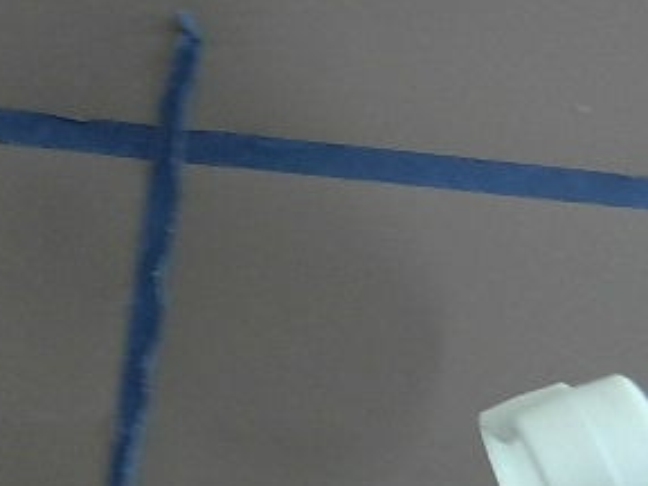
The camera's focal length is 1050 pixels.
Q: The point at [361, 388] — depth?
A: 29.4cm
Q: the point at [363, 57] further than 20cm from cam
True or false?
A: true
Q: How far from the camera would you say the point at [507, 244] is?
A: 29.6cm
